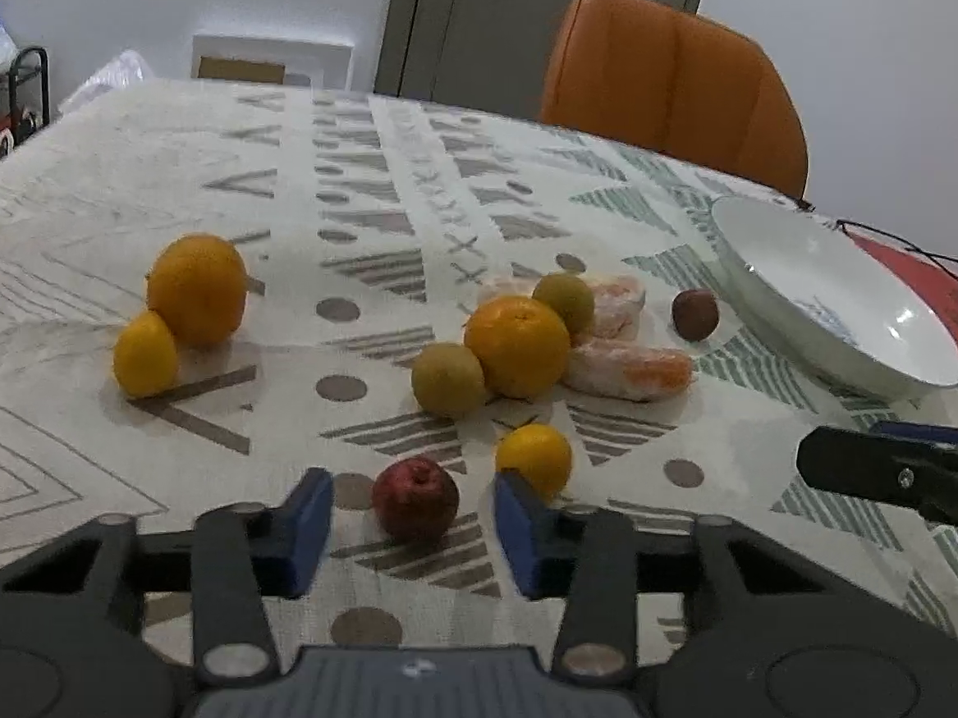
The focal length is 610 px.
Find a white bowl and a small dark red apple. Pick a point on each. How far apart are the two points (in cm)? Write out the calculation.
White bowl: pixel (853, 320), depth: about 35.4 cm
Small dark red apple: pixel (414, 494), depth: about 16.6 cm
Gap across the image: about 31.6 cm
Depth gap = 35.4 - 16.6 = 18.8 cm
Total distance = sqrt(gap across the image^2 + depth gap^2) = sqrt(31.6^2 + 18.8^2) = 36.8 cm
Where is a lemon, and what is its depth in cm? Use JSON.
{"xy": [145, 361], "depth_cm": 18.5}
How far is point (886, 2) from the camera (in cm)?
81.9
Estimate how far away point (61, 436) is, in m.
0.168
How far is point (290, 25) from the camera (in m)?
1.506
